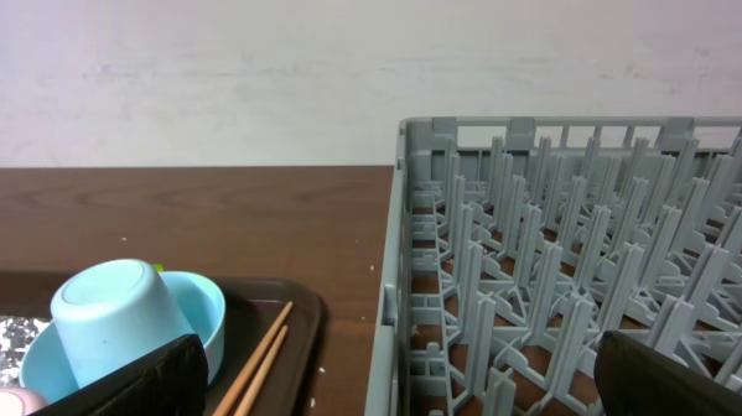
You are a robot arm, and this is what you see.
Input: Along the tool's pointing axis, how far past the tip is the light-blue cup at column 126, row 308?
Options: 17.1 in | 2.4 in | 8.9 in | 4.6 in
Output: 4.6 in
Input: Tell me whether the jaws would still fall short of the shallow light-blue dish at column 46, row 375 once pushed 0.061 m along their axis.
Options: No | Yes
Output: Yes
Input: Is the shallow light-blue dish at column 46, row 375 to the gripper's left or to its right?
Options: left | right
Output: left
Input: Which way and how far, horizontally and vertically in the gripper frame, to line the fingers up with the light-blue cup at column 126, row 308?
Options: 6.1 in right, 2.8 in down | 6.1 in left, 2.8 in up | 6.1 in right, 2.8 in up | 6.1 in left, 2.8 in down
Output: 6.1 in left, 2.8 in down
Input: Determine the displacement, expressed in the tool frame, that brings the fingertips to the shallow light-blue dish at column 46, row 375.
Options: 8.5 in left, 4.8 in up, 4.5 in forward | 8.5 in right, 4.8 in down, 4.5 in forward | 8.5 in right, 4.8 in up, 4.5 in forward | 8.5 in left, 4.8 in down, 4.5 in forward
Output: 8.5 in left, 4.8 in down, 4.5 in forward
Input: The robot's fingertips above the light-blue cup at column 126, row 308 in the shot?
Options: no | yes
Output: no
